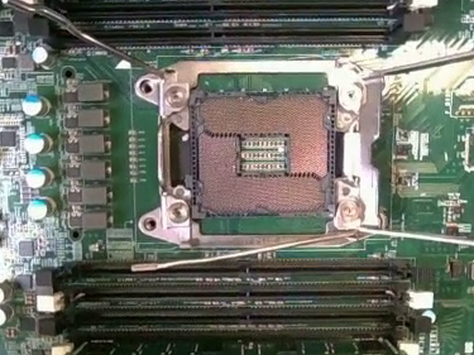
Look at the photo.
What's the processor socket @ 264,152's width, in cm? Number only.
8.4
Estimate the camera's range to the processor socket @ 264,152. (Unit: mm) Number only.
203
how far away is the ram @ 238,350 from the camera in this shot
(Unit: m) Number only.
0.198
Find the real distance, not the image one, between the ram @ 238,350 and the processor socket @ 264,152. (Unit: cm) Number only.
8.1
